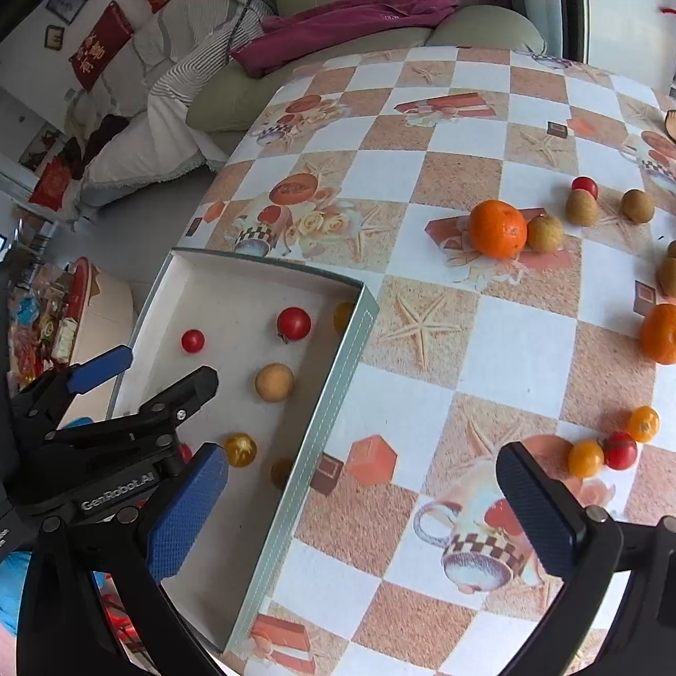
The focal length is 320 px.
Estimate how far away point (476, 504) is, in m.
0.159
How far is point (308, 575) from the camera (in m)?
0.177
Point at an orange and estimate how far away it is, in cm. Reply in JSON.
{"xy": [497, 229], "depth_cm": 16.5}
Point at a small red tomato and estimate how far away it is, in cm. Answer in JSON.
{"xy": [291, 322], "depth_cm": 20.2}
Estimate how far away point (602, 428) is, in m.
0.145
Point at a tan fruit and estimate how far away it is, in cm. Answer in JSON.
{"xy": [546, 235], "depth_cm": 16.2}
